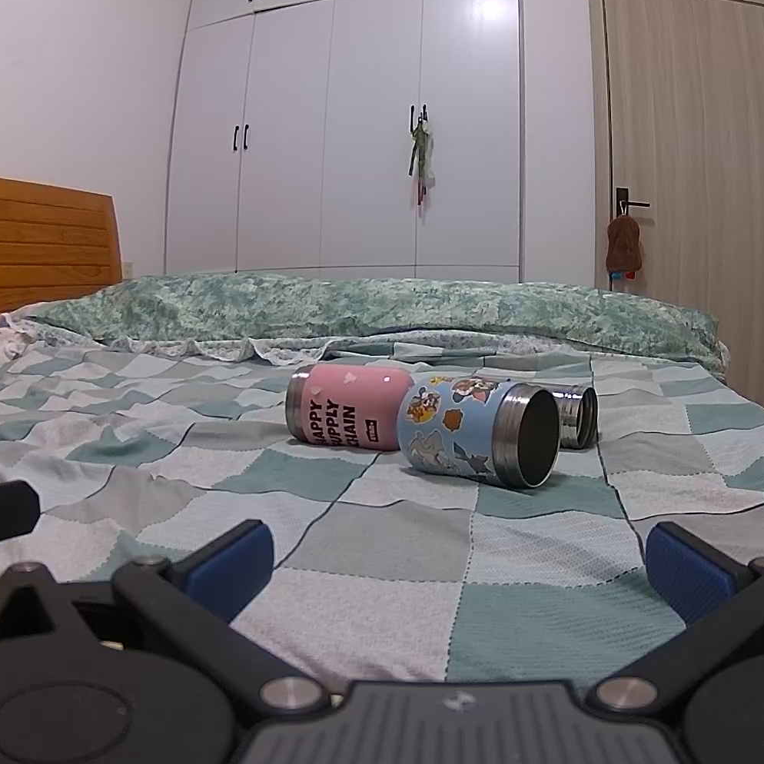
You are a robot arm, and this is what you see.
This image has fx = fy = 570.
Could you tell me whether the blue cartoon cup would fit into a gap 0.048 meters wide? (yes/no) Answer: no
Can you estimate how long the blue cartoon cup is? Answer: 0.13 meters
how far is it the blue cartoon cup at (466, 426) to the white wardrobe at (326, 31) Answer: 2.54 meters
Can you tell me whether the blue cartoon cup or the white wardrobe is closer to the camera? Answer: the blue cartoon cup
